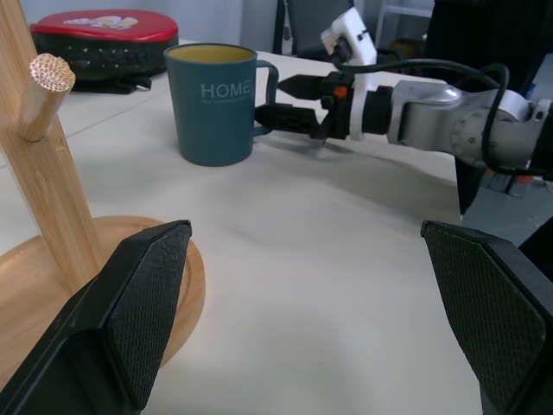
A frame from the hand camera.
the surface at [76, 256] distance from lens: 16.5 cm
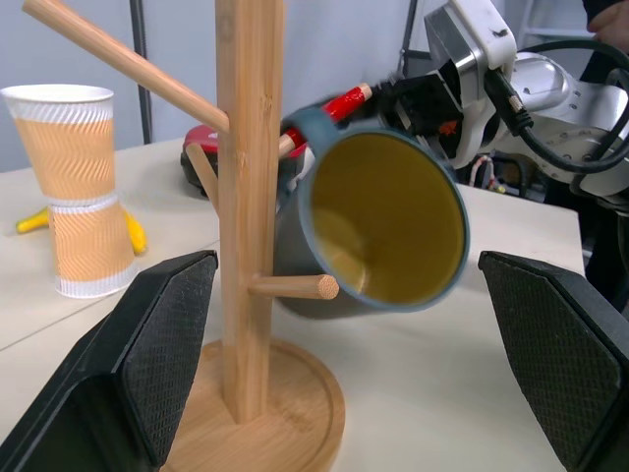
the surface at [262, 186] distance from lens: 17.9 cm
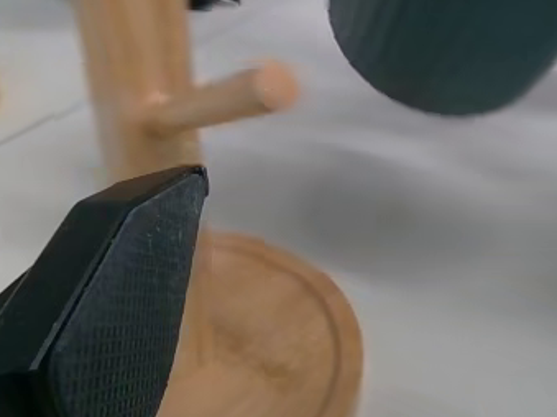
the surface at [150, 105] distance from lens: 16.5 cm
